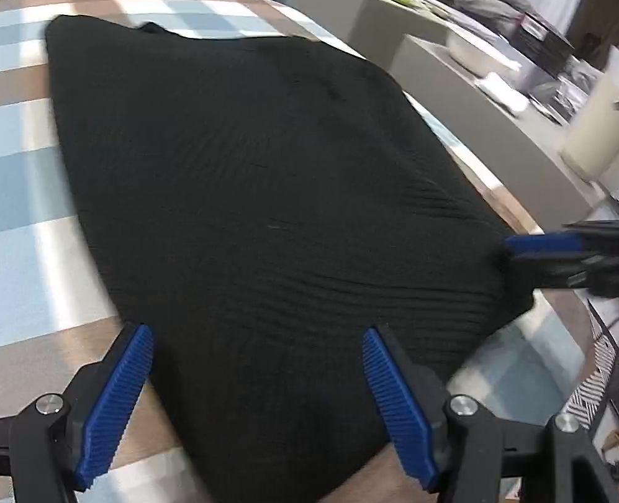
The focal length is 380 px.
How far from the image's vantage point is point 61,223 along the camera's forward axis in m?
0.171

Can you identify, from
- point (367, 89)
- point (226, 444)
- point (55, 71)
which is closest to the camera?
point (226, 444)

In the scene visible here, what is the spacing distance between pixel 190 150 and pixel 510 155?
16.03 inches

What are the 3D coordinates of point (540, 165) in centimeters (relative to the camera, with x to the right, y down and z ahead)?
(29.7, -10.1, 41.1)

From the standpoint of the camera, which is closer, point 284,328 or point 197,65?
point 284,328

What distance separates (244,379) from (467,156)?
36.8cm

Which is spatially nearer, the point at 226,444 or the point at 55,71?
the point at 226,444

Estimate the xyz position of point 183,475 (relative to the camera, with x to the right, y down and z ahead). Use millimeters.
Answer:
(-46, 89, 125)

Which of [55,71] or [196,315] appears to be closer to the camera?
[196,315]

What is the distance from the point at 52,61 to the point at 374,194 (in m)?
0.266

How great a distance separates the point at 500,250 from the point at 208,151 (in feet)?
0.659

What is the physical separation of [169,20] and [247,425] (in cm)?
45.3

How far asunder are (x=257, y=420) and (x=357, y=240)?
11.4cm

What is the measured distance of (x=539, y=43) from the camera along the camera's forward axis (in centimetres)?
57.3

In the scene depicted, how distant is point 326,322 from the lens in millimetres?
172

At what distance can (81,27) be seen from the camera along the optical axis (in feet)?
0.824

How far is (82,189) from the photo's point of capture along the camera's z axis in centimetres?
17.2

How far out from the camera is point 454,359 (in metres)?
0.182

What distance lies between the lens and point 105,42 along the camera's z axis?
0.248 metres

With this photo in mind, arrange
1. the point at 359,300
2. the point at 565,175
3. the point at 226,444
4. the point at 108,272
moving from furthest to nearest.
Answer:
the point at 565,175
the point at 359,300
the point at 108,272
the point at 226,444

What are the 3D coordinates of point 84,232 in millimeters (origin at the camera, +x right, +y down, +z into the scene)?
(-107, -8, 160)

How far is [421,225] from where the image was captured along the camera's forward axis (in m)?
0.237

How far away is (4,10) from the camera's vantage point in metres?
0.293
